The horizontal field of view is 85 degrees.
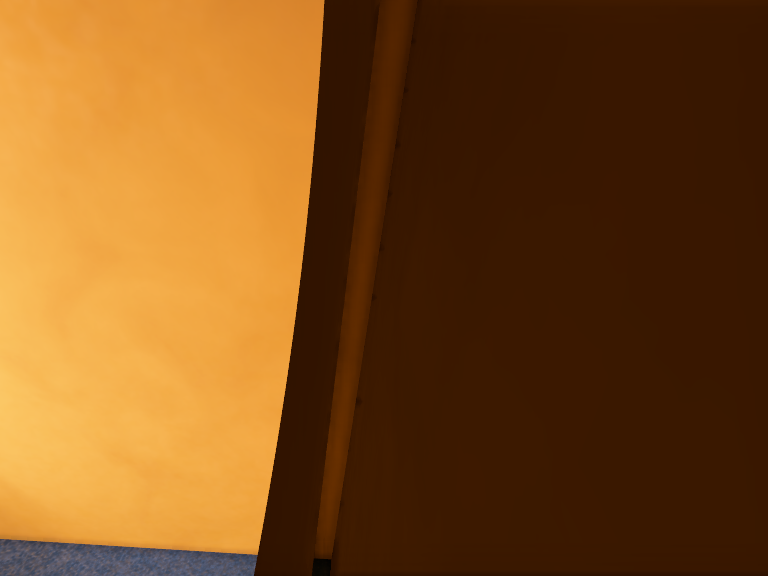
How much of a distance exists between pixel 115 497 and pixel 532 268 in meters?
2.048

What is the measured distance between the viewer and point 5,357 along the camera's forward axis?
133.0 centimetres

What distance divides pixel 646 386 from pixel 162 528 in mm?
2176

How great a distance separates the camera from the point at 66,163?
1.051m

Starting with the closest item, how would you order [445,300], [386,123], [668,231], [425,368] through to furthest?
[668,231] < [445,300] < [425,368] < [386,123]

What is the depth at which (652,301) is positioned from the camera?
0.107 metres

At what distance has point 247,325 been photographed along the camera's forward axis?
1.292 metres

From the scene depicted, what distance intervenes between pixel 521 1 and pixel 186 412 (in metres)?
1.560

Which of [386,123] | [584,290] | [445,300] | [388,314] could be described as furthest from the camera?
[386,123]

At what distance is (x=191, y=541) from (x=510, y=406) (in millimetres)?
2130

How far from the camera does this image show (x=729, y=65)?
9.2 centimetres

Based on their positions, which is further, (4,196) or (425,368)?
(4,196)

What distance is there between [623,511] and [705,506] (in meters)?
0.027

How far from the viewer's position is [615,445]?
0.375 ft

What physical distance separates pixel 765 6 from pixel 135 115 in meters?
1.192

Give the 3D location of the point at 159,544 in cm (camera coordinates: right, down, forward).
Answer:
(-97.6, 111.5, 181.8)

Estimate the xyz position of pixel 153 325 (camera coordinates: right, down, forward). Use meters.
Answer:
(-0.708, 0.115, 1.285)

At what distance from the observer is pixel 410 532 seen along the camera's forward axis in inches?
13.90

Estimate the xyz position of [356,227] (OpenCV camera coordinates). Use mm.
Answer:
(-75, -166, 1148)

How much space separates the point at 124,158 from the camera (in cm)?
104.9

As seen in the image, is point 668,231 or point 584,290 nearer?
point 668,231

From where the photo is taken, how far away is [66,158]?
1.046m
